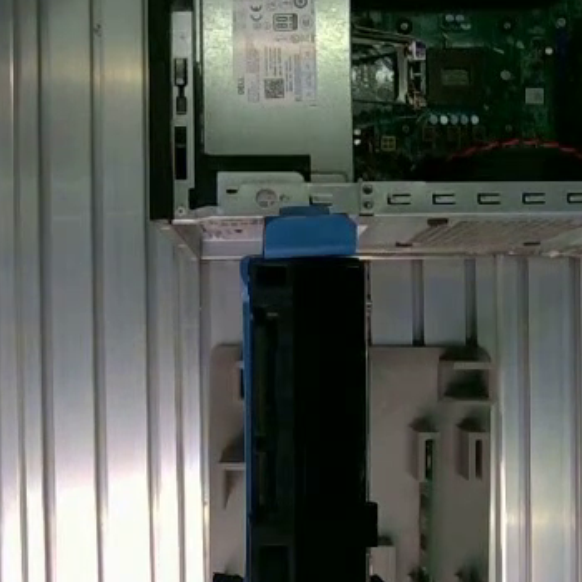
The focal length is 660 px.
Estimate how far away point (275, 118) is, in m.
0.331
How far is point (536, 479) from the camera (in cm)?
49.5
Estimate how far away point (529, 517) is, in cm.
49.5
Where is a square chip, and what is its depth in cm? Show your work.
Pixel: (456, 69)
Opposite edges: (456, 49), (456, 105)
Size in the image = 105 - 49 = 56 px
Real size ≈ 4.1 cm
Depth = focal length · real size / size in the image = 660 · 4.1 / 56 = 48.3 cm
